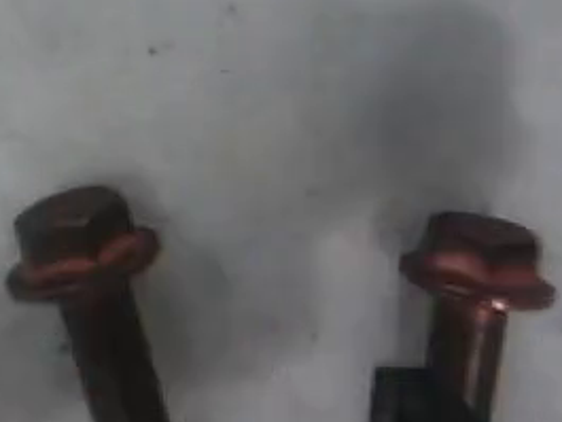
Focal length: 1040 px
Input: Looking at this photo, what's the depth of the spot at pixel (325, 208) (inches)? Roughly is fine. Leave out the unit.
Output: 6
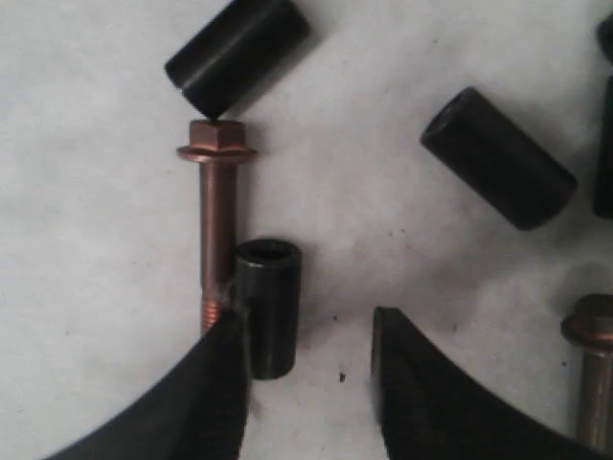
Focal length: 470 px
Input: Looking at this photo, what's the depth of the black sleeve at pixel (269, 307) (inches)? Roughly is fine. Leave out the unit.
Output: 5
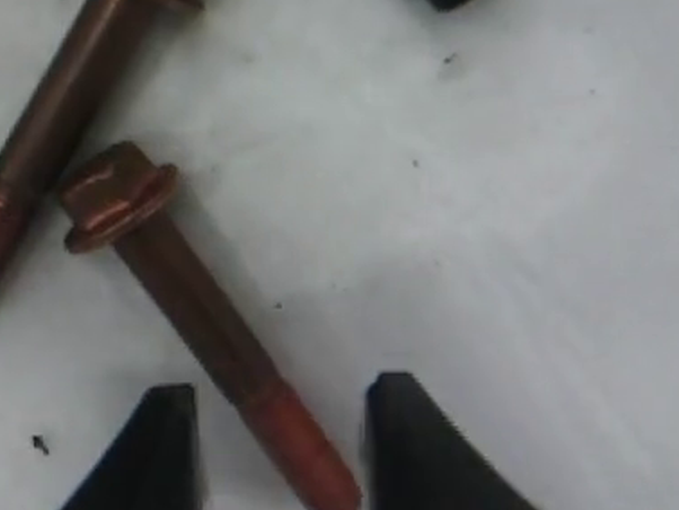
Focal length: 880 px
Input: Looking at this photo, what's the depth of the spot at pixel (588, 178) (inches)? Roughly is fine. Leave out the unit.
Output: 6
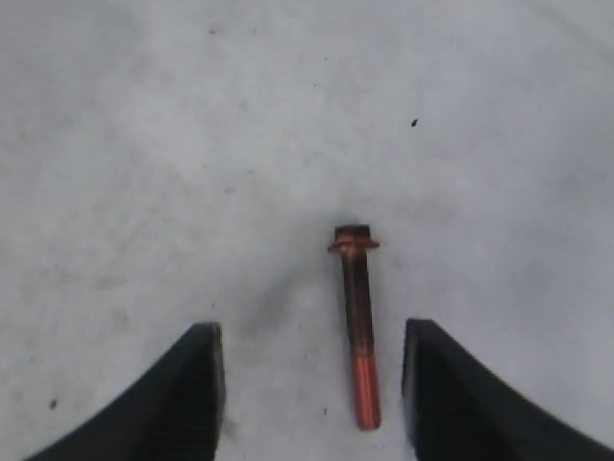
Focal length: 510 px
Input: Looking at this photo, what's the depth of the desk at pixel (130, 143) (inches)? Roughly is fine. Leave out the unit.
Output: 8
